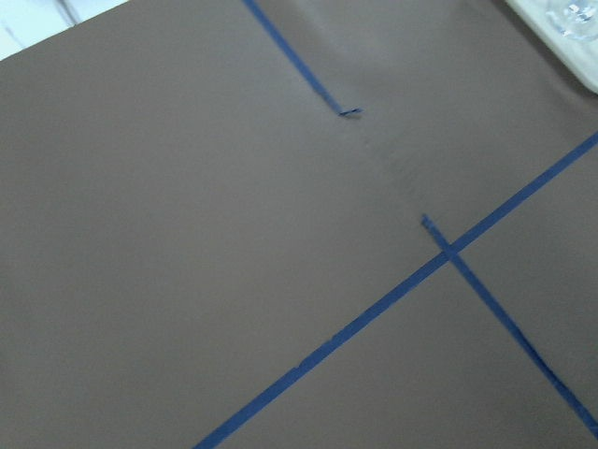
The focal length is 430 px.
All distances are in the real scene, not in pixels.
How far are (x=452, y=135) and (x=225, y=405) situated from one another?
316mm

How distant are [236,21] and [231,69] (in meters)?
0.057

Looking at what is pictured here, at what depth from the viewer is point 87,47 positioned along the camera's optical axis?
42.2 centimetres

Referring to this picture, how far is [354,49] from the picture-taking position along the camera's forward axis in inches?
17.36

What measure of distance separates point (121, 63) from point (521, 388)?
0.462 meters

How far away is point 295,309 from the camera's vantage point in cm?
36.1

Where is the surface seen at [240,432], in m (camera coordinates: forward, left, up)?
(0.331, 0.045, -0.156)

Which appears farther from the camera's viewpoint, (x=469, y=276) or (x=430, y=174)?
(x=430, y=174)

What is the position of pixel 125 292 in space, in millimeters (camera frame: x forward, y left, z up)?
(356, 142, -54)

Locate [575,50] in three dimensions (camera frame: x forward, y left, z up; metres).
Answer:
(0.457, -0.292, 0.187)

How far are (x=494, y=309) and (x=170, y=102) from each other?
0.346 meters

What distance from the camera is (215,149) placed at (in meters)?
0.399

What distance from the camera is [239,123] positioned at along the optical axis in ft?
1.339

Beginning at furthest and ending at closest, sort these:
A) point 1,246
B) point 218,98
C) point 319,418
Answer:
point 218,98
point 1,246
point 319,418

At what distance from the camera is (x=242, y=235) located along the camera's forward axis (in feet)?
1.235

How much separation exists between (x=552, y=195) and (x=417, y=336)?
0.189 metres

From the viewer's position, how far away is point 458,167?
1.340 feet

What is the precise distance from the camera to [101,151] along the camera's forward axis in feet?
1.283

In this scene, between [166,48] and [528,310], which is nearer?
[528,310]

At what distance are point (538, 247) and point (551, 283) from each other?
1.32 inches

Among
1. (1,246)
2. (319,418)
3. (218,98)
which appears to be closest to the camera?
(319,418)

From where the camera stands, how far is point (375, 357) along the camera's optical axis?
13.90 inches
